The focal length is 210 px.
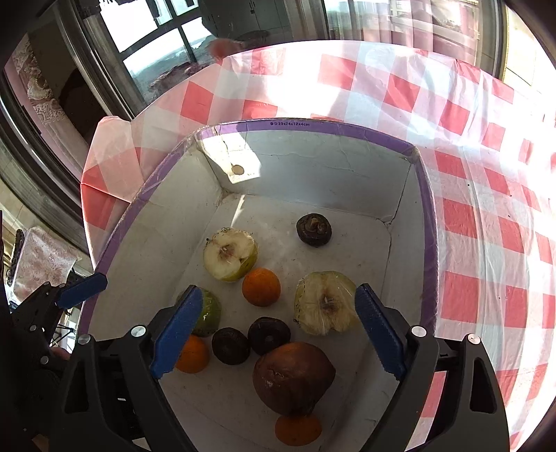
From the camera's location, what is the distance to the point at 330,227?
23.4cm

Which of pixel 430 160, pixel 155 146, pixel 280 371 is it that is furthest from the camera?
pixel 430 160

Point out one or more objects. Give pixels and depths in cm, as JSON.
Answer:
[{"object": "large brown fruit", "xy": [292, 377], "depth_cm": 12.6}]

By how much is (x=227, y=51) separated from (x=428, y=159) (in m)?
0.662

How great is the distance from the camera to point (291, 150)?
212mm

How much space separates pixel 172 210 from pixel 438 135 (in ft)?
1.428

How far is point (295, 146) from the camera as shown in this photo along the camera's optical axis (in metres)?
0.207

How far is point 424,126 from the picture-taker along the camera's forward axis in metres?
0.275

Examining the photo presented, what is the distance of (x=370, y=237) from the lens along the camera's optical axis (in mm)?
228

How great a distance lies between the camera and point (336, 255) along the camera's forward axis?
9.02 inches

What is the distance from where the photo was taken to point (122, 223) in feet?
0.570

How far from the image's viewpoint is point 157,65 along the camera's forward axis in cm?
141.2

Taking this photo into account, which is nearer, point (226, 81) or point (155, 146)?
point (155, 146)

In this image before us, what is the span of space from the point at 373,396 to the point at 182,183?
27.8cm

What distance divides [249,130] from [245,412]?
11.70 inches

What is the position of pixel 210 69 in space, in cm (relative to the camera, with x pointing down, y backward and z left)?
(-24.8, -24.7, 10.5)

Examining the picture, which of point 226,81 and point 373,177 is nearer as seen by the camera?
point 373,177

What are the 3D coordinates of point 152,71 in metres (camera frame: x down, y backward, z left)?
(-1.621, -1.437, 1.287)
